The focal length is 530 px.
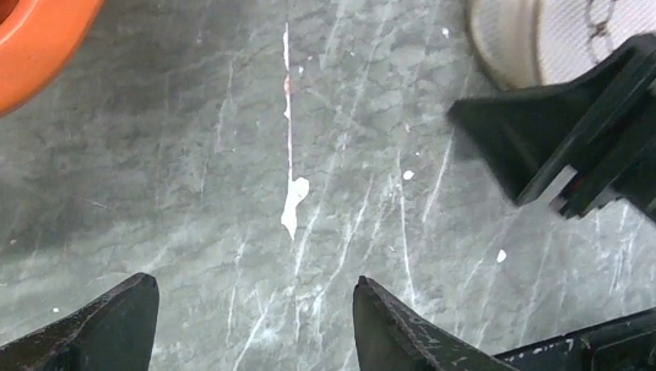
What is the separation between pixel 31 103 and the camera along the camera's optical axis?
21.8 cm

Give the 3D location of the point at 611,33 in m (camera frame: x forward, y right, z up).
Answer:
(0.407, 0.202, 0.108)

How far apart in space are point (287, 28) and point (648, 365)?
0.431m

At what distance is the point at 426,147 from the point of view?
1.133 ft

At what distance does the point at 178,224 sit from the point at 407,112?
15.9 cm

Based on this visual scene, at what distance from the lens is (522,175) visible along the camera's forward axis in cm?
30.8

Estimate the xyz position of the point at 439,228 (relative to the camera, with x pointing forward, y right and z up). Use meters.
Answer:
(0.354, 0.072, -0.029)

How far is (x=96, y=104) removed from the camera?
0.764 feet

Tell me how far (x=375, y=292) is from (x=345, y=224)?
0.611 feet

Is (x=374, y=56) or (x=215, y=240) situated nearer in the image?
(x=215, y=240)

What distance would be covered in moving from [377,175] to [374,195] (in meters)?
0.012

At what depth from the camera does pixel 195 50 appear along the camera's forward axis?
25.9 centimetres

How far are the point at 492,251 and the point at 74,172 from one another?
0.924 ft

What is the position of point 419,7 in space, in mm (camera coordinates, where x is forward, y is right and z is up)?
(339, 55, 108)

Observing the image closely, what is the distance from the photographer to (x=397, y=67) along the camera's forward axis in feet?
1.083

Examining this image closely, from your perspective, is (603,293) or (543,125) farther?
(603,293)

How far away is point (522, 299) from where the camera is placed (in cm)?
40.5

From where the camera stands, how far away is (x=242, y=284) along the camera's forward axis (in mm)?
276

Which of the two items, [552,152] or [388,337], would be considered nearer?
[388,337]

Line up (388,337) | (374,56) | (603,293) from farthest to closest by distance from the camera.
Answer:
(603,293) > (374,56) > (388,337)

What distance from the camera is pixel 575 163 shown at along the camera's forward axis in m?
0.288

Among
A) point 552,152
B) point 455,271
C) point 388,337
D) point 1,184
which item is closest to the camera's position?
point 388,337

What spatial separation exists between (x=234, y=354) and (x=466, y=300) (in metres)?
0.174
